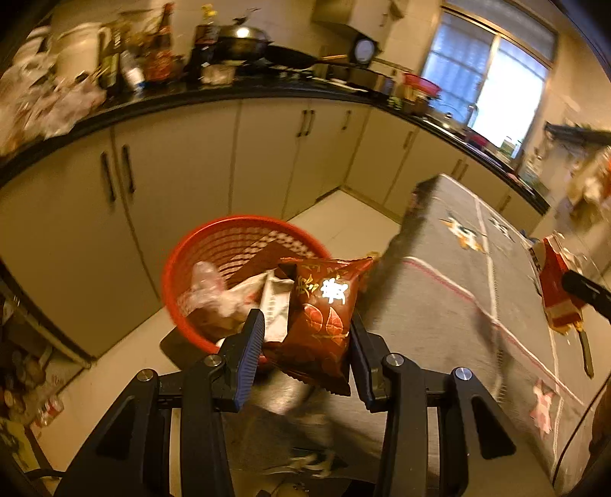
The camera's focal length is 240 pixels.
- the surface at column 260, row 324 z-depth: 11.0 centimeters
- Distance (the surface at column 120, row 289, the surface at column 215, row 169): 50.8 centimeters
- range to the surface at column 323, row 254: 30.8 centimeters
- viewer distance to the surface at column 120, row 289: 58.2 centimeters
- the surface at column 435, row 75 distance from lens: 140.0 centimeters
- estimated 3D distance, the surface at column 260, row 324 to the surface at column 323, row 254: 20.6 centimeters
- which farther the surface at column 292, row 367 or the surface at column 215, row 169: the surface at column 215, row 169
- Euclidean distance the surface at column 435, row 75 to the surface at column 324, row 318: 239.7 centimeters
